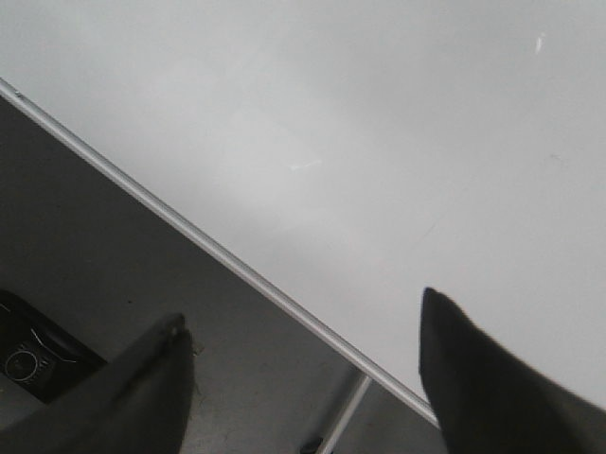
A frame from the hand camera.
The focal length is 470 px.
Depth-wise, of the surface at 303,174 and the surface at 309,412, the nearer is the surface at 303,174.
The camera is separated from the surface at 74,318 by one hundred one centimetres.
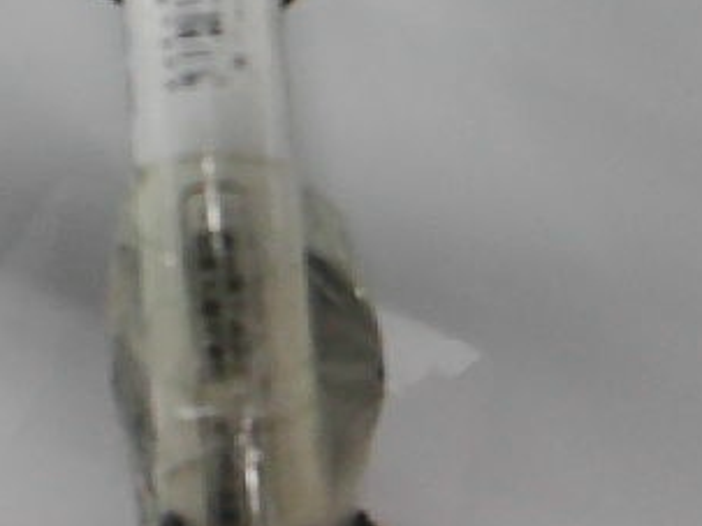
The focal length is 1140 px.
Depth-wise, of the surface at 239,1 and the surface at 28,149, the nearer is the surface at 239,1.
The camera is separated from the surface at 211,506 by eleven centimetres.
